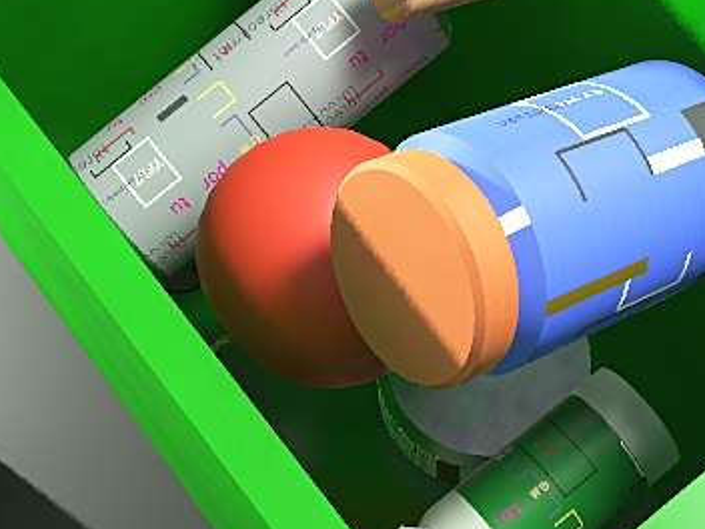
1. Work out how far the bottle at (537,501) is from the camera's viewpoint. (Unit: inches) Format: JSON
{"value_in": 19.1}
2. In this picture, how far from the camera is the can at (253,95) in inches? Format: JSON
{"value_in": 18.5}
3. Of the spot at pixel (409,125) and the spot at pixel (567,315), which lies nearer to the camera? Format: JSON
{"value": "spot at pixel (567,315)"}
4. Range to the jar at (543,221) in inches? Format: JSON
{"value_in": 14.0}
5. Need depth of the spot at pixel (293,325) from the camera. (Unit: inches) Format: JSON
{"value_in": 16.3}
